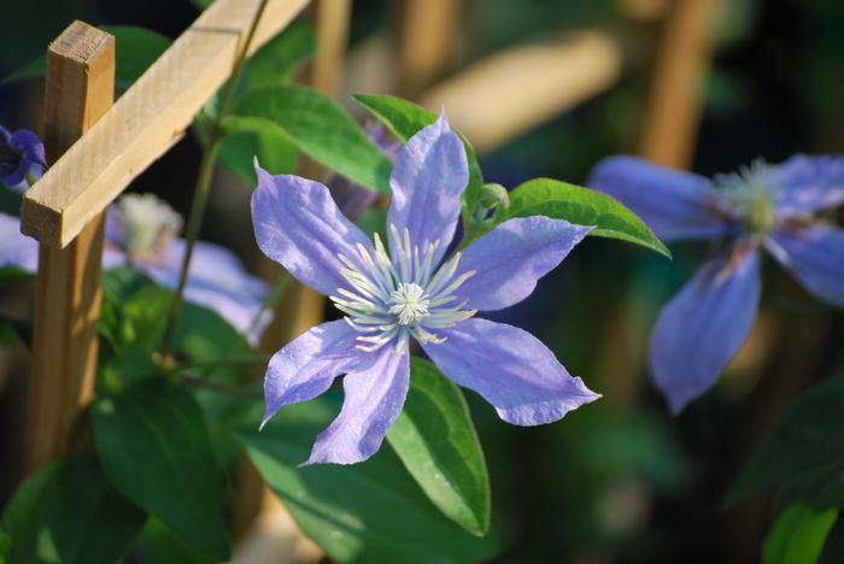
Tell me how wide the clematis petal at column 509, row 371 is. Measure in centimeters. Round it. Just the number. 2
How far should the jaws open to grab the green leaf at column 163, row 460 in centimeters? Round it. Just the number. 3
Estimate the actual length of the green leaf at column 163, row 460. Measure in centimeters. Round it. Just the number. 5
